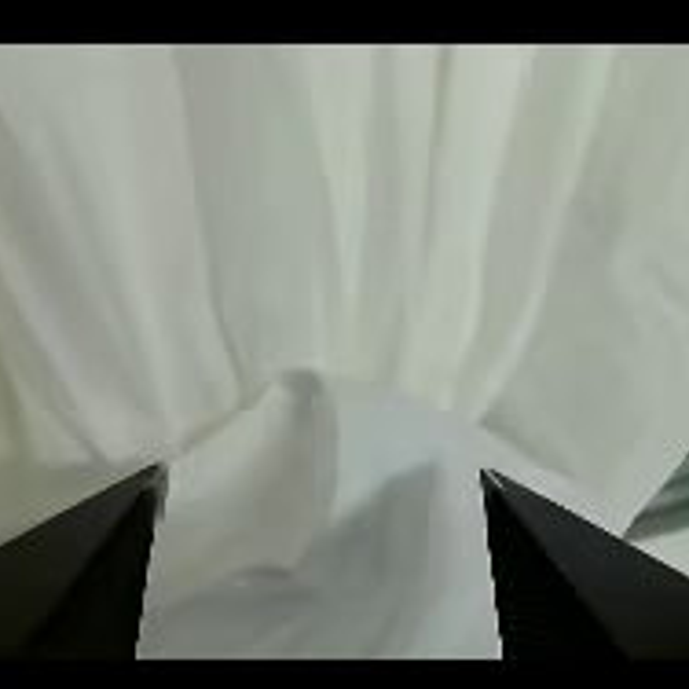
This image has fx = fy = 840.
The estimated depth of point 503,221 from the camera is 22.3 cm.
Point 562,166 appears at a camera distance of 22.2 cm.
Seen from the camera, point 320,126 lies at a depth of 19.5 cm.
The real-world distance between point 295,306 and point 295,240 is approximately 1.7 cm.
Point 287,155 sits 19.5 cm from the camera.
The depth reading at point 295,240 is 20.2 cm.
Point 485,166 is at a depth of 21.3 cm.
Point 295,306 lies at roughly 20.9 cm from the camera.
